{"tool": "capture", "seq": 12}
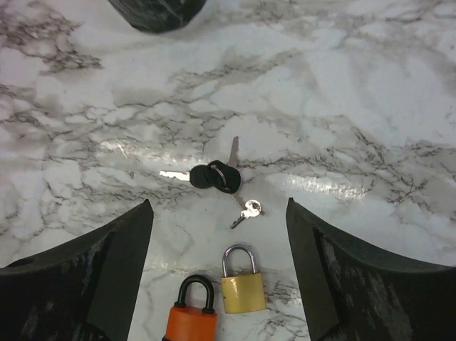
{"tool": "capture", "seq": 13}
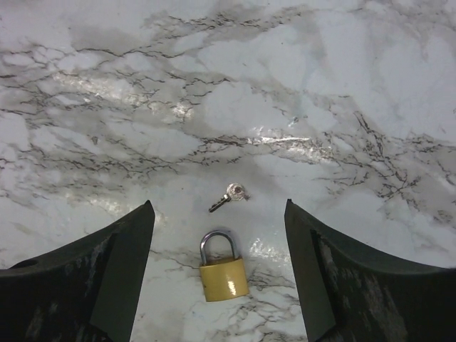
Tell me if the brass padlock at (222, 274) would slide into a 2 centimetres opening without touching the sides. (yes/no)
No.
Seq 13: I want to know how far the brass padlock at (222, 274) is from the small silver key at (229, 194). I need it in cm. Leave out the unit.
6
